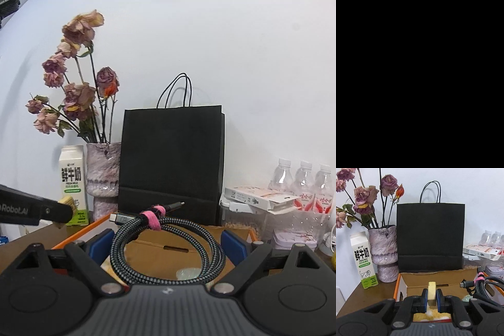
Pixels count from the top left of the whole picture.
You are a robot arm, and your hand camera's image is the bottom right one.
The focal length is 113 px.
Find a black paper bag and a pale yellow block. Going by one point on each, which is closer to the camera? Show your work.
Black paper bag: pixel (430, 235), depth ≈ 40.1 cm
Pale yellow block: pixel (432, 294), depth ≈ 12.4 cm
Comparison: 12.4 < 40.1
Answer: pale yellow block
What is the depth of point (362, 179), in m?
0.36
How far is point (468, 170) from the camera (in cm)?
37.6
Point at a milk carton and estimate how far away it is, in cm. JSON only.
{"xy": [362, 260], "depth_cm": 37.7}
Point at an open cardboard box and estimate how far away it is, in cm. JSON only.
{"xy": [440, 279], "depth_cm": 44.2}
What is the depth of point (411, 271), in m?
0.45
